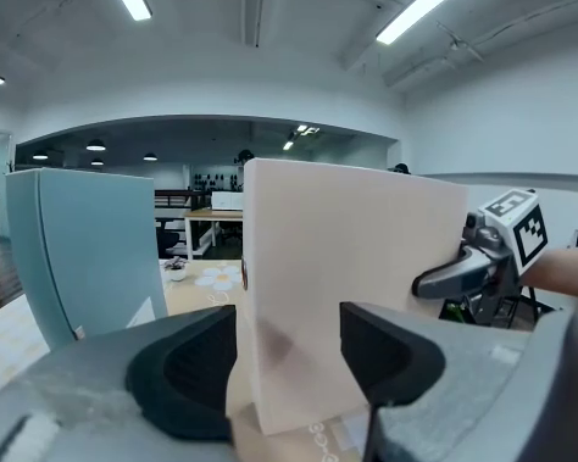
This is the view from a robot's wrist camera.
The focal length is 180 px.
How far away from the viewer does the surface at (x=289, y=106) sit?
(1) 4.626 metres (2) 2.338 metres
(2) 2.338 metres

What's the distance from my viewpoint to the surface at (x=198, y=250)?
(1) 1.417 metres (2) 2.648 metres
(2) 2.648 metres

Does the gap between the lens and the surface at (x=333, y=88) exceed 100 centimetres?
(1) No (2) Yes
(2) Yes

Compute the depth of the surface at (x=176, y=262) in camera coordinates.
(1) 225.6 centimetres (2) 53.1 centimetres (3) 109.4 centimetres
(2) 53.1 centimetres

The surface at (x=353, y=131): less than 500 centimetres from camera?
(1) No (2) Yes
(2) Yes

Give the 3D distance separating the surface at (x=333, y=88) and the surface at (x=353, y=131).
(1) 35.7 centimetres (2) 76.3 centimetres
(2) 76.3 centimetres

